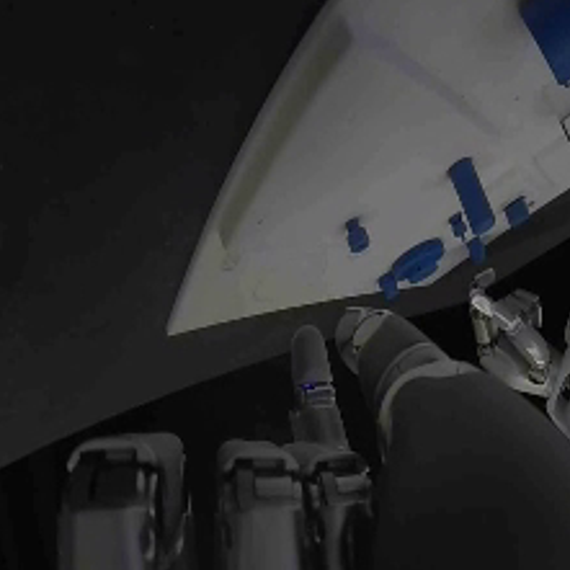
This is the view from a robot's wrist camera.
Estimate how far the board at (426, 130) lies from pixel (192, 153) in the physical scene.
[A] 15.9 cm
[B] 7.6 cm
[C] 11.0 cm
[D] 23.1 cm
C
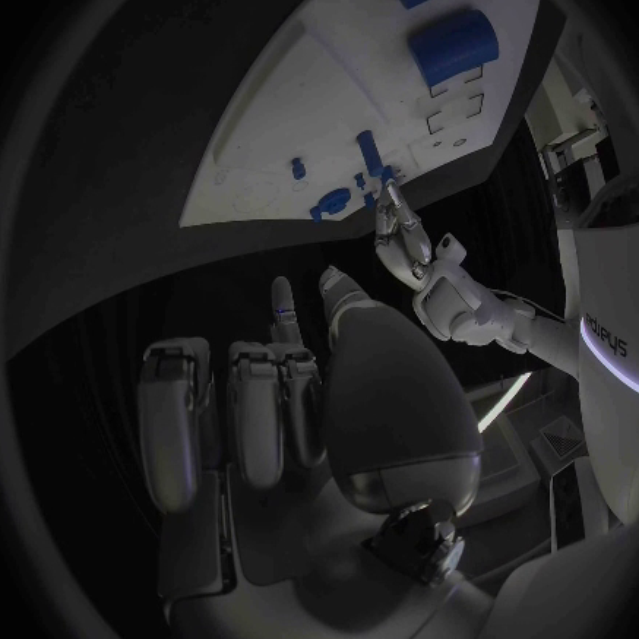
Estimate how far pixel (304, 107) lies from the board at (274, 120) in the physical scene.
2.4 cm
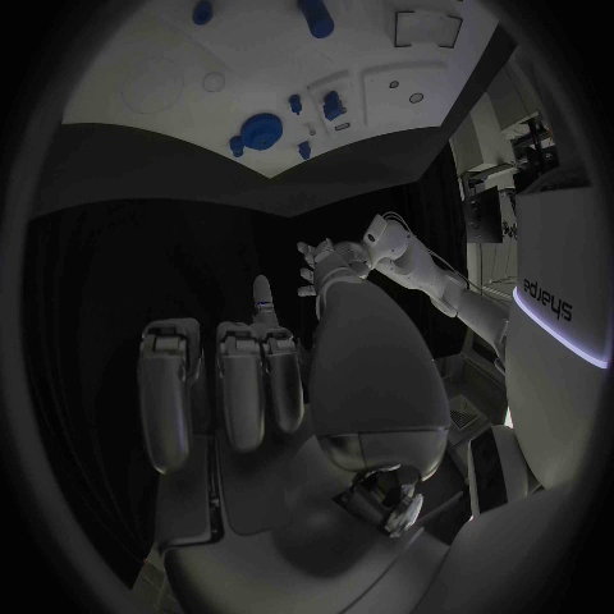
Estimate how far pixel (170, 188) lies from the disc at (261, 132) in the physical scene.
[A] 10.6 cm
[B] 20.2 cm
B
